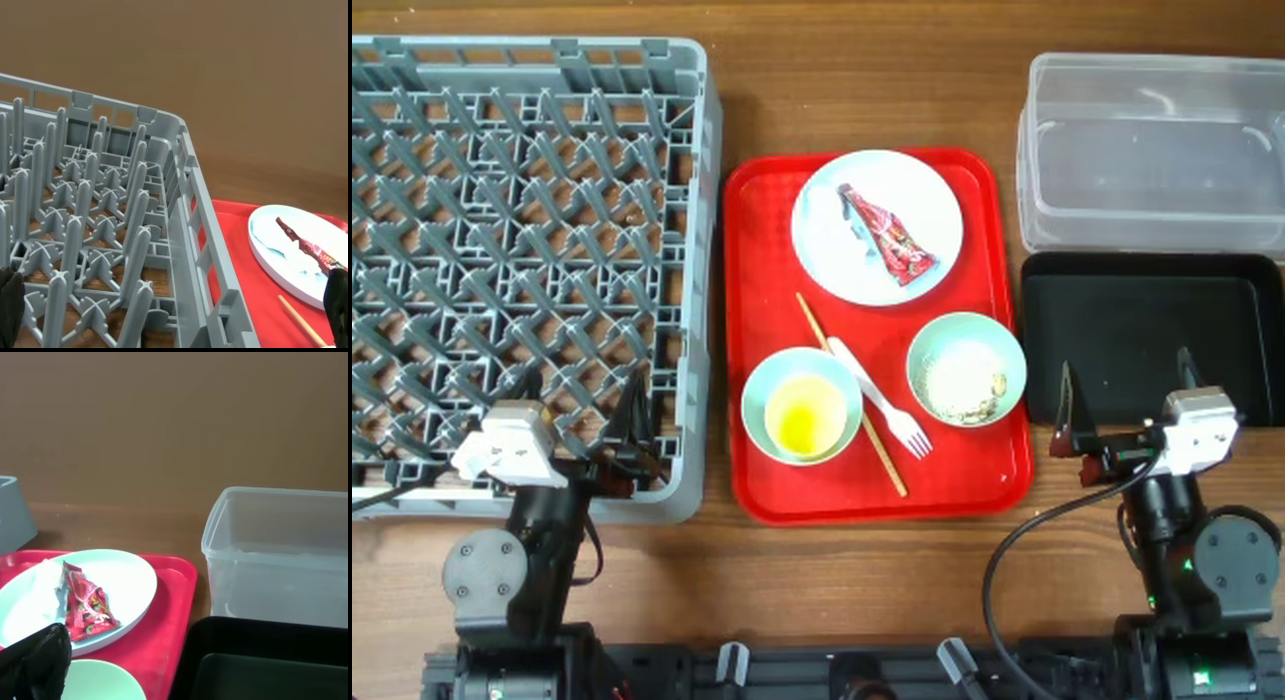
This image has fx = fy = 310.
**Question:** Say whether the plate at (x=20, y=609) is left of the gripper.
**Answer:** Yep

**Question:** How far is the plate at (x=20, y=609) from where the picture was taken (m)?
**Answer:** 0.362 m

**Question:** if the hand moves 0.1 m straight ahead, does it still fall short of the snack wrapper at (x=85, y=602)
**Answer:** Yep

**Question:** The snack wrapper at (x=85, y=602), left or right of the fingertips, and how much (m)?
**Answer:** Left: 0.157 m

